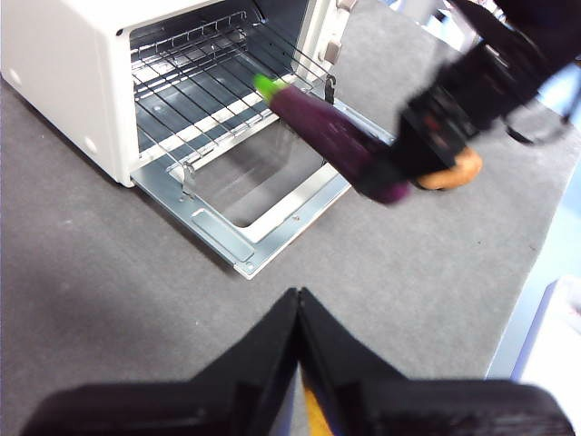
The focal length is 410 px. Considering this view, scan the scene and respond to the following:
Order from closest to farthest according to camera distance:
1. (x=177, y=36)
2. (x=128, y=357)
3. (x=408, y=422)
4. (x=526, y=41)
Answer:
1. (x=408, y=422)
2. (x=526, y=41)
3. (x=128, y=357)
4. (x=177, y=36)

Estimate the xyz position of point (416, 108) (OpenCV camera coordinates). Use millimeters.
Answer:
(97, -90, 339)

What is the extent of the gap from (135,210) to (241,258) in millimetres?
139

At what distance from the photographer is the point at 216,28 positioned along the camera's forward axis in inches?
22.52

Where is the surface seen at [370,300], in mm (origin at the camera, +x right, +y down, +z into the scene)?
(79, 87, 440)

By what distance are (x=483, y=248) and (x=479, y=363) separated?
156mm

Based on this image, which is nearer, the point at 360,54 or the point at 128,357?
the point at 128,357

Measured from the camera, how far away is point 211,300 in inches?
15.63

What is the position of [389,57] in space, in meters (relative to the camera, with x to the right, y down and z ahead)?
(0.166, -0.288, 0.742)

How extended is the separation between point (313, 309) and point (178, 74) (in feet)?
1.651

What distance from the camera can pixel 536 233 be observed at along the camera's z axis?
1.856ft

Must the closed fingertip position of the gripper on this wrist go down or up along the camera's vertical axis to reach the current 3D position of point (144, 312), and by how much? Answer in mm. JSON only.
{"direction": "down", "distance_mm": 55}

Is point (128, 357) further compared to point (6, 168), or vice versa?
point (6, 168)

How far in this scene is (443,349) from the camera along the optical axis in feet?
1.402

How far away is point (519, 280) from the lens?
20.00 inches

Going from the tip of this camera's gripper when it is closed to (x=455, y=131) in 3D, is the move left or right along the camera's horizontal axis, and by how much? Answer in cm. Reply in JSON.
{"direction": "right", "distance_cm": 12.6}

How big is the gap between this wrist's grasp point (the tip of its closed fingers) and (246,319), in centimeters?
28.4

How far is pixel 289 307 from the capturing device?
0.113 metres

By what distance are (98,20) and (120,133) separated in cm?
9.9

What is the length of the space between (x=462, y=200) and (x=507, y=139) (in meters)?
0.195

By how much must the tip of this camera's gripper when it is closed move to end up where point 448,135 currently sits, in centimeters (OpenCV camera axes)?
(12.1, -9.6, 21.0)

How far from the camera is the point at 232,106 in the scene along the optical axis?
47.7cm

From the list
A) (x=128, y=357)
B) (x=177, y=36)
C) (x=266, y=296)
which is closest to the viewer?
(x=128, y=357)

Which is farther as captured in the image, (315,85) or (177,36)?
(315,85)

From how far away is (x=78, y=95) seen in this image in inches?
14.02

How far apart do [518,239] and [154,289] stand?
0.460m

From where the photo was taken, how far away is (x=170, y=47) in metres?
0.546
